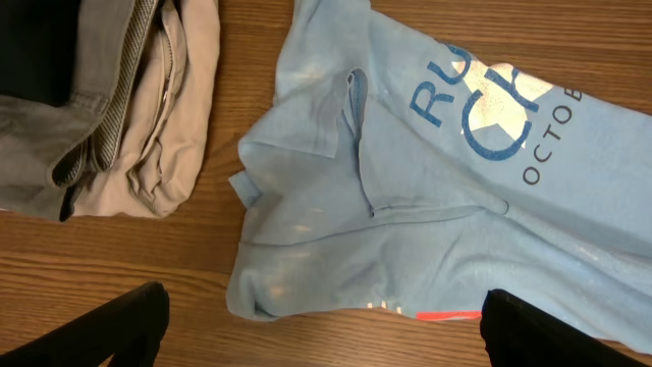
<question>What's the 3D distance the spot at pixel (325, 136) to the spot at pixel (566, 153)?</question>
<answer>20.0 centimeters</answer>
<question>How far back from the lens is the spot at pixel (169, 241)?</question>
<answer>28.6 centimeters</answer>
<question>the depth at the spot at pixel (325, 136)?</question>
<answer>27.7 centimeters</answer>
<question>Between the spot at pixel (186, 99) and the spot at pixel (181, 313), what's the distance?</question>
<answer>18.2 centimeters</answer>
